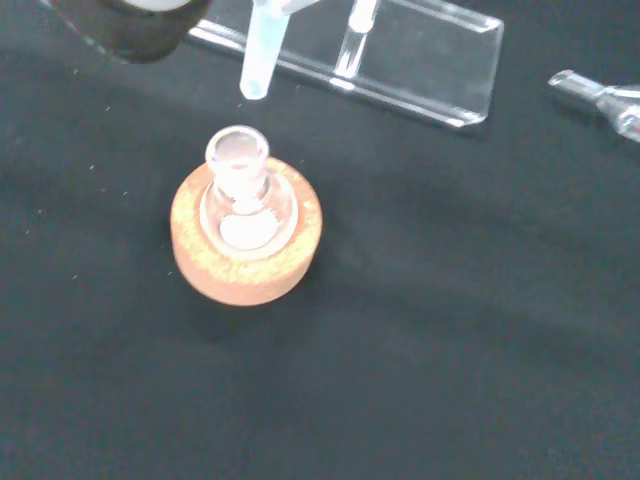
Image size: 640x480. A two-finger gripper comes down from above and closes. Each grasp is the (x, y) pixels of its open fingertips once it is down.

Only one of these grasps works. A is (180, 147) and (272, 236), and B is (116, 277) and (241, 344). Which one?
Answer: A

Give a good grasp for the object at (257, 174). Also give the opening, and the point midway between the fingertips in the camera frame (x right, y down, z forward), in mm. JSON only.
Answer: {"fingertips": [[171, 190], [300, 160]], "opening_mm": 67, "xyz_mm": [-42, -33, 305]}

